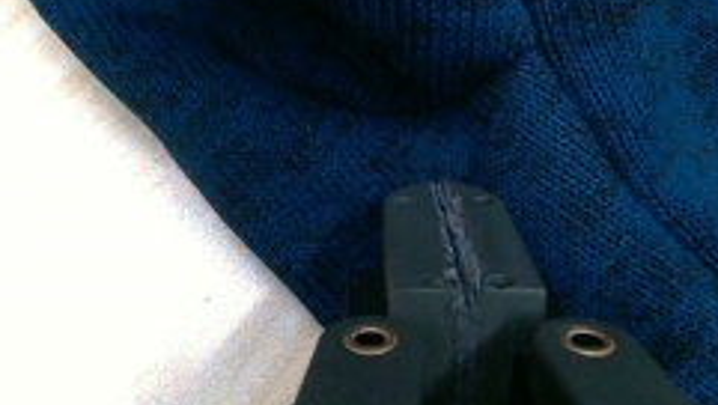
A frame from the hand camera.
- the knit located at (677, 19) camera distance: 12.1 centimetres.
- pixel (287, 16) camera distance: 10.1 centimetres.
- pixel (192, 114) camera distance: 10.0 centimetres.
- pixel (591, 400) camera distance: 6.2 centimetres.
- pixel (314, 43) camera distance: 10.1 centimetres.
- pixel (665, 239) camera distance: 9.4 centimetres.
